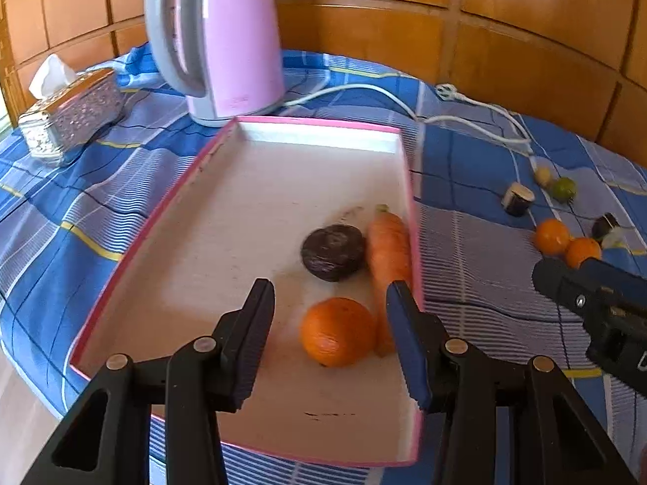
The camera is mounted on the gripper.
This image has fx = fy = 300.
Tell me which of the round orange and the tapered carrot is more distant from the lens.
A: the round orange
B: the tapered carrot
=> B
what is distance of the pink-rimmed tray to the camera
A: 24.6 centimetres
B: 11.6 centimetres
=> A
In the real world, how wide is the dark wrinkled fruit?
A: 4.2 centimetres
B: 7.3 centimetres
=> A
